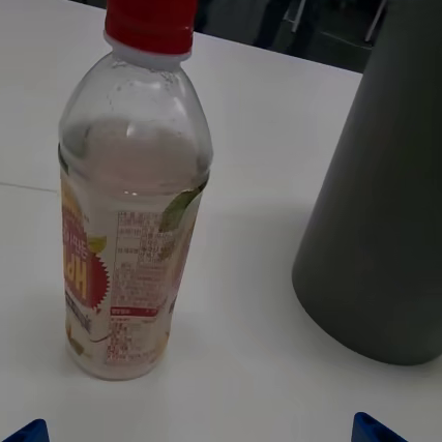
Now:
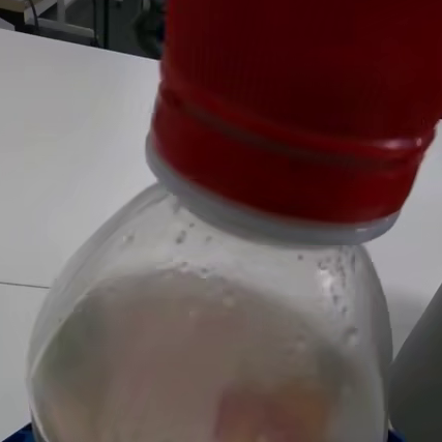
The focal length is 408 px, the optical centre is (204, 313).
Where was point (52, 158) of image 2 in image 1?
[42, 97]
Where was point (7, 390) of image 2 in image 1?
[20, 249]
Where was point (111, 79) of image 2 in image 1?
[91, 31]
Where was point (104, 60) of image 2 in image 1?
[84, 14]
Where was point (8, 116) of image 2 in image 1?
[1, 60]
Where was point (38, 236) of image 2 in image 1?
[35, 154]
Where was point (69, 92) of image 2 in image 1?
[54, 42]
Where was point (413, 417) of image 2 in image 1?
[303, 273]
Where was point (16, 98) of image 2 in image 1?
[6, 45]
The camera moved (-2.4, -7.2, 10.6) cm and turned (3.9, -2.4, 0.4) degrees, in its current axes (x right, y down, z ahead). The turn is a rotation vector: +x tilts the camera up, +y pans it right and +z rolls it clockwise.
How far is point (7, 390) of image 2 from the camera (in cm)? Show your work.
Match in image 1: (20, 249)
Lens distortion: small
Corrected for the turn = (20, 249) rotated by (-3.9, 2.4, -0.4) degrees = (41, 279)
Shift in y = 279 − 390 = -111 px
Pixels from centre = 279 − 313 = -34 px
Depth = (focal length × move down − pixels from centre × move ahead) / shift = (408 × (-7.2) − (-34) × 10.6) / (-111) = (-2937.6 − (-360.4)) / (-111) = -2577.2 / (-111) = 23.2 cm
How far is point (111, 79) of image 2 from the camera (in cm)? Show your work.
Match in image 1: (91, 31)
Lens distortion: small
Corrected for the turn = (91, 31) rotated by (-3.9, 2.4, -0.4) degrees = (112, 74)
Shift in y = 74 − 79 = -5 px, too small to triangulate
Estimated depth ≈ 63.6 cm
